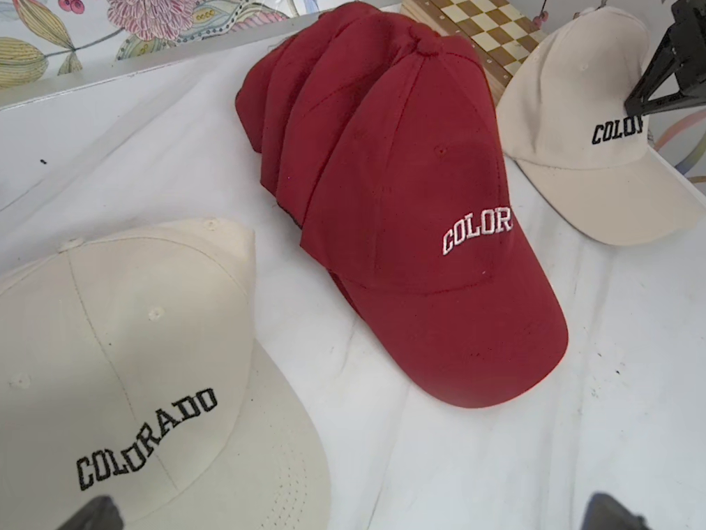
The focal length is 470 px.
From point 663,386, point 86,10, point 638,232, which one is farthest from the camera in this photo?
point 638,232

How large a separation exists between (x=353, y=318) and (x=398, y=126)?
5.33 inches

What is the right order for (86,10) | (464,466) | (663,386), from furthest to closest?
(86,10) > (663,386) > (464,466)

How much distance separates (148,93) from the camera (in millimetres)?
417

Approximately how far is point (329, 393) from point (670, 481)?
0.254 meters

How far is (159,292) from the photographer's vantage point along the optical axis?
9.23 inches

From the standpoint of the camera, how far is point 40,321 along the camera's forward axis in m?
0.221

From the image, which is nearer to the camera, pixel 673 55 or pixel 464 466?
pixel 464 466

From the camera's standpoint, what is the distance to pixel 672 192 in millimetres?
497

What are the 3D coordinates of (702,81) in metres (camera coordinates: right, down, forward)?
(0.263, -0.130, 0.350)

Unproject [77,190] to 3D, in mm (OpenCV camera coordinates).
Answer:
(-208, -53, 354)

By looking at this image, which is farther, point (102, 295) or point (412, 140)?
point (412, 140)

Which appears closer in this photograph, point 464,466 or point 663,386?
point 464,466

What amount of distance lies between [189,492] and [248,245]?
13.4 centimetres

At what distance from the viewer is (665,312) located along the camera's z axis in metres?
0.418

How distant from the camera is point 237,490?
0.904 feet

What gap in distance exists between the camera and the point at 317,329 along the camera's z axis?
339 mm

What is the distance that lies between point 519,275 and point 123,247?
274 mm

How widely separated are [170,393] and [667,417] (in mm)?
363

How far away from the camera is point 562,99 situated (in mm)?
441

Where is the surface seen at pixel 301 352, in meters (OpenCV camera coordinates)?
(-0.036, 0.057, 0.328)

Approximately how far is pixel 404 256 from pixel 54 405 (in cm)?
20.6

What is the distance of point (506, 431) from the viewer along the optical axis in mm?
333
